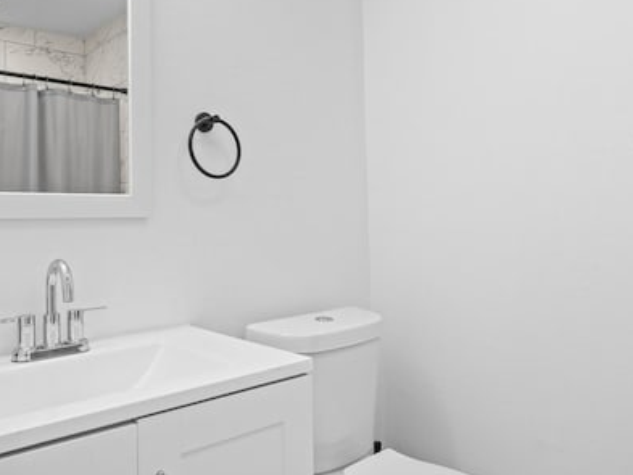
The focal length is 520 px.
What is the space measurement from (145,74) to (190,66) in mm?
153

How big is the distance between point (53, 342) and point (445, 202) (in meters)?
1.23

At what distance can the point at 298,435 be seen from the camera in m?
1.08

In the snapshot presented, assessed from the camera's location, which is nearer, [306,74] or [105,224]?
[105,224]

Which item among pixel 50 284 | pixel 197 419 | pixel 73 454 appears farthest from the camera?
pixel 50 284

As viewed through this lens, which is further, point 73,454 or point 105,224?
point 105,224

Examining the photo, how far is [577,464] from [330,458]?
657mm

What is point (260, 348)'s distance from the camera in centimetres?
119

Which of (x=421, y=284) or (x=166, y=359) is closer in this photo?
(x=166, y=359)

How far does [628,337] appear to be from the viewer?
138cm

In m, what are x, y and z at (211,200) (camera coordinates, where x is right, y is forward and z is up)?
(-0.30, 1.48, 0.11)

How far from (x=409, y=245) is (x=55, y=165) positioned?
116 cm

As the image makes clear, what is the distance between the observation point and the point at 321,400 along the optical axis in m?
1.44

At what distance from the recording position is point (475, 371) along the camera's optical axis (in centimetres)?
167

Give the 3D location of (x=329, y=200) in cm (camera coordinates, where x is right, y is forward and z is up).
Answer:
(4, 182, 13)

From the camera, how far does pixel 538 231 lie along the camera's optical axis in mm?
1528

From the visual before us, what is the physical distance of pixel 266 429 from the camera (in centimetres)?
103

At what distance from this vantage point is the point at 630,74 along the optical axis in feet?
4.42

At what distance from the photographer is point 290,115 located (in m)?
1.70

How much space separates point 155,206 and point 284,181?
47 cm

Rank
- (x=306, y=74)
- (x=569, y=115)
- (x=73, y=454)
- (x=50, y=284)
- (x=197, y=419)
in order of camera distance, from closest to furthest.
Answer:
(x=73, y=454), (x=197, y=419), (x=50, y=284), (x=569, y=115), (x=306, y=74)

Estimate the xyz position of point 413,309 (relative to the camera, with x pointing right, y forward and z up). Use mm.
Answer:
(329, 1834, -248)

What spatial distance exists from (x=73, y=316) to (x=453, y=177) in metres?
1.20
